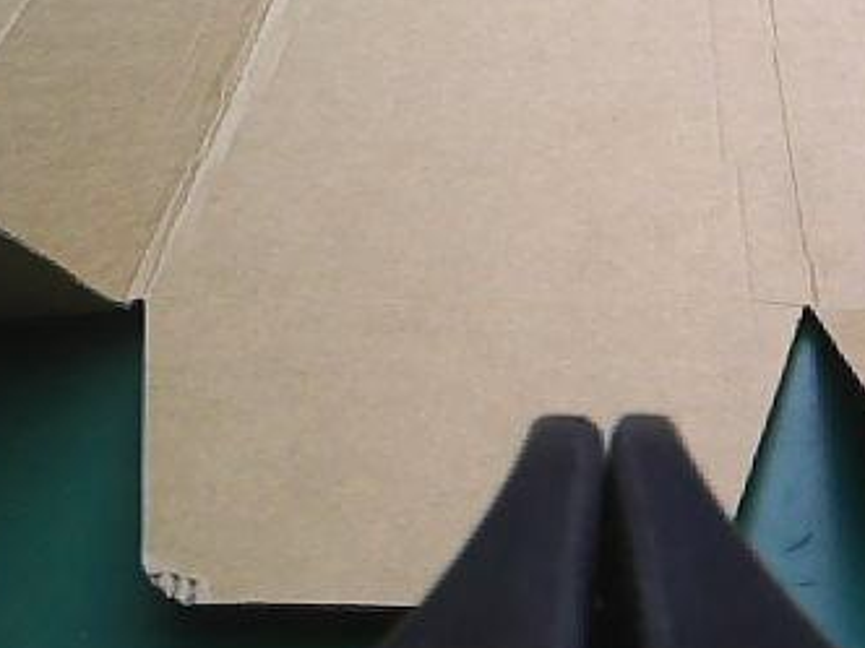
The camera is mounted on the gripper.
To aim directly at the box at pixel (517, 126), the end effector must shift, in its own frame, down.
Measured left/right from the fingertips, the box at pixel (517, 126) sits 2.6 centimetres left.
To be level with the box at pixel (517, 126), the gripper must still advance 29.7 centimetres.
